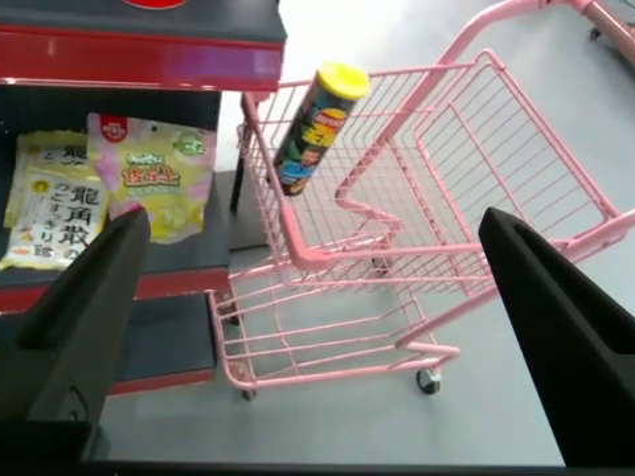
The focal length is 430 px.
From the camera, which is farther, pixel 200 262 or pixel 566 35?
pixel 566 35

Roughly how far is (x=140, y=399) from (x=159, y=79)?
0.888 m

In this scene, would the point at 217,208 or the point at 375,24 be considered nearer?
the point at 217,208

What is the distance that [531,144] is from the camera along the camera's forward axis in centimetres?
203.1

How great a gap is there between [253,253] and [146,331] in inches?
16.71

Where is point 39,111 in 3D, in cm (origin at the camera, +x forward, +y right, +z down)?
(68.0, -45.7, -20.8)

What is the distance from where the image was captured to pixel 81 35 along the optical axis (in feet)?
0.989

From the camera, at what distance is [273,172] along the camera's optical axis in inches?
21.61

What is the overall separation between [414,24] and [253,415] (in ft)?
7.197

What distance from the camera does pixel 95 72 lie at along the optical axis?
31.6 centimetres

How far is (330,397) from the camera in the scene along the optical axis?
3.751ft

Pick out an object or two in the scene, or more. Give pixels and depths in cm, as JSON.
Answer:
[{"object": "yellow lid", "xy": [344, 81], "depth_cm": 53.8}, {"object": "cart", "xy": [453, 172], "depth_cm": 178.5}]

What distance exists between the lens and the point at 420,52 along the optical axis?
228.3 cm

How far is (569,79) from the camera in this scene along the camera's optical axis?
2.453 meters

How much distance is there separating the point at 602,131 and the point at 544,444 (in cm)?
168.6

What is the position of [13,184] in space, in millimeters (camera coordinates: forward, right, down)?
(641, -472, -83)

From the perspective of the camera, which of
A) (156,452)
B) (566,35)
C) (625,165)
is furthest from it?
(566,35)

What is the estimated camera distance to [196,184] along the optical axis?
0.603 meters
